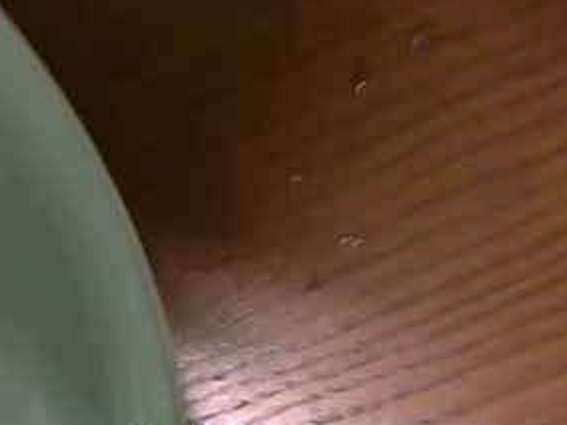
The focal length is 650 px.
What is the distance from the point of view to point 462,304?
0.136 meters

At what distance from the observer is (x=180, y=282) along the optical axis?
124 millimetres

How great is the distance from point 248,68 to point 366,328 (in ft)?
0.182

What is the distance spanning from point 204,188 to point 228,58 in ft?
0.080

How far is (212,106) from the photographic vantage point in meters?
0.122

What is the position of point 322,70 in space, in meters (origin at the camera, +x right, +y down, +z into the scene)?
(0.007, -0.026, 0.125)

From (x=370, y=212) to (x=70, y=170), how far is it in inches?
2.28

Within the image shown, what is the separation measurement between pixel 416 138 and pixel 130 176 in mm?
55

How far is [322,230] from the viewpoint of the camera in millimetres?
129

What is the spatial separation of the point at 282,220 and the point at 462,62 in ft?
0.145

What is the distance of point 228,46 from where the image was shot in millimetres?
122

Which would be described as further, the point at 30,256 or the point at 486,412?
the point at 486,412

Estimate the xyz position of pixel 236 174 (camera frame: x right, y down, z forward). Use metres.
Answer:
(-0.009, -0.007, 0.124)

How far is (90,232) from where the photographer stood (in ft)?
0.391

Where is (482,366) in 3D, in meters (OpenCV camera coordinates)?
(0.039, 0.031, 0.138)

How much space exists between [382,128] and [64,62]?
6.1 cm

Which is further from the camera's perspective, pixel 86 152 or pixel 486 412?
pixel 486 412

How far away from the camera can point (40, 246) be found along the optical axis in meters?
0.118

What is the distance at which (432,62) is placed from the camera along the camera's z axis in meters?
0.129

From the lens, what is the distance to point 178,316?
125mm
